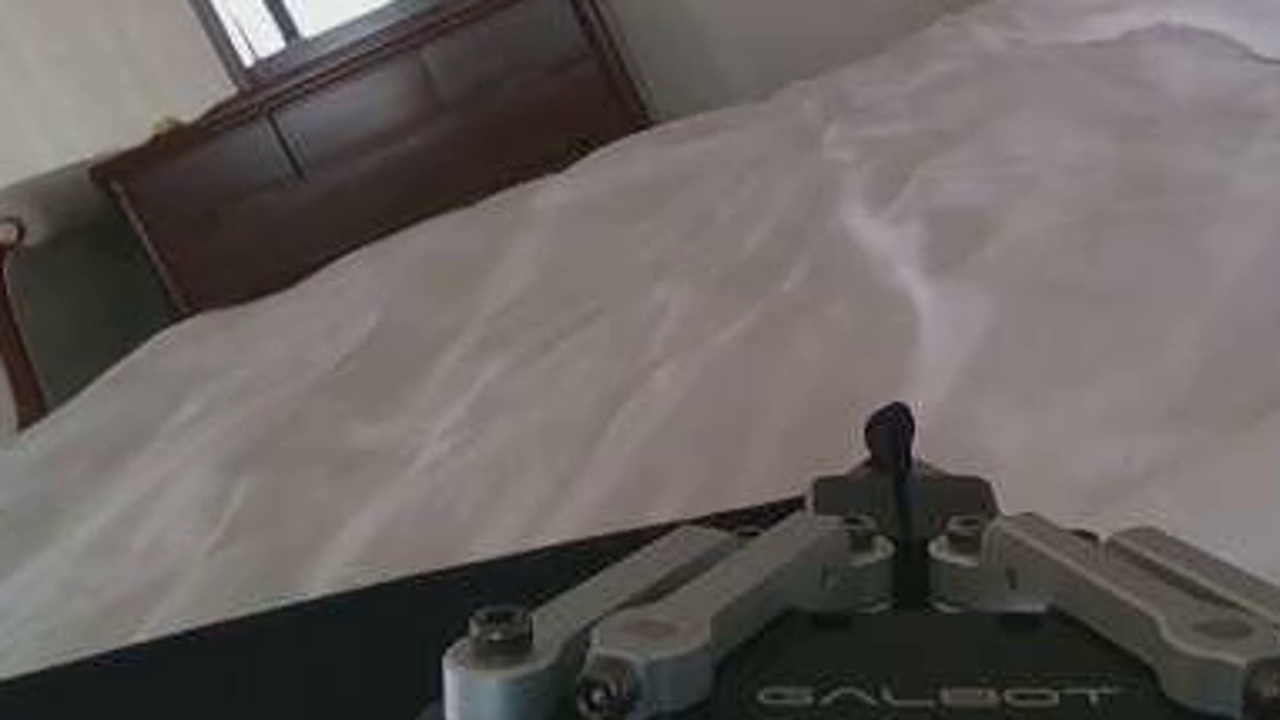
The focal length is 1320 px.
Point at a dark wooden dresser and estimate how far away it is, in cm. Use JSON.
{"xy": [484, 95], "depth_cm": 291.6}
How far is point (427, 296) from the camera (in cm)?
107.4
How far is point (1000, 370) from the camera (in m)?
0.478
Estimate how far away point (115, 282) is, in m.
3.017
